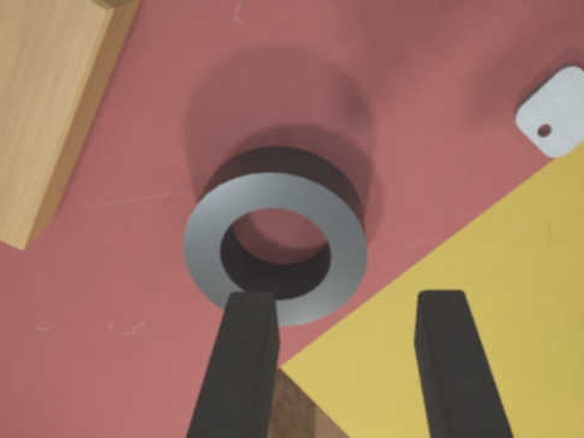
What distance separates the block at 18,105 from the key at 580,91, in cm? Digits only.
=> 14.4
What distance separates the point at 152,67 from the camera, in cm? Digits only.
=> 13.6
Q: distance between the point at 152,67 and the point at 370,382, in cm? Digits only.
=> 13.8
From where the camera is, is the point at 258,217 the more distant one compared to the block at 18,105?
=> yes
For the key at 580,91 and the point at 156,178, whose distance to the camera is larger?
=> point at 156,178
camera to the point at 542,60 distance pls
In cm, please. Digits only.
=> 12.7
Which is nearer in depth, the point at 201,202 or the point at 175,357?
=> point at 201,202
